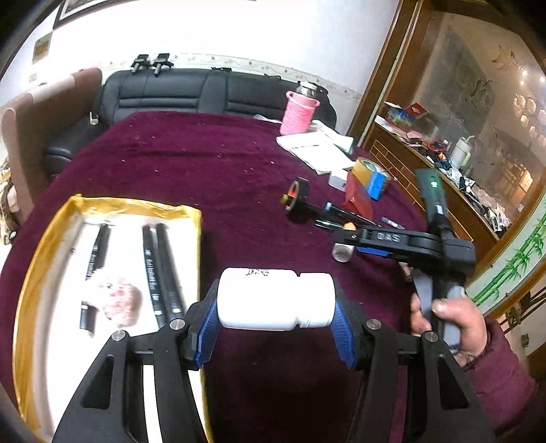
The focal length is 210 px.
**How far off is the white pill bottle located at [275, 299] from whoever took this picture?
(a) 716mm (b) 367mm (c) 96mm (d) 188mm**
c

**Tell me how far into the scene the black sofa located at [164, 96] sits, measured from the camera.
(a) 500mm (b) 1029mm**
b

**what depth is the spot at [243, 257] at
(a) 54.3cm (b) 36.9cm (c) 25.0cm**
c

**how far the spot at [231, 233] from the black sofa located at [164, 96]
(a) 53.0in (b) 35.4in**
a

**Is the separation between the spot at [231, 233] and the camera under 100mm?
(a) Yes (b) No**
b

